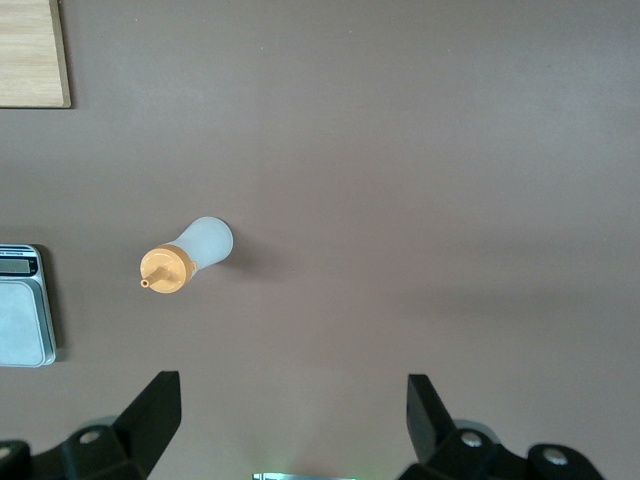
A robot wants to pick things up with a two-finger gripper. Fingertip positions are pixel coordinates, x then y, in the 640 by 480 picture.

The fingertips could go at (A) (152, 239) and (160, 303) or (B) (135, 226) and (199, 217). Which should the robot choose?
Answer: A

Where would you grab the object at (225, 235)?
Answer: [[132, 277], [199, 272]]

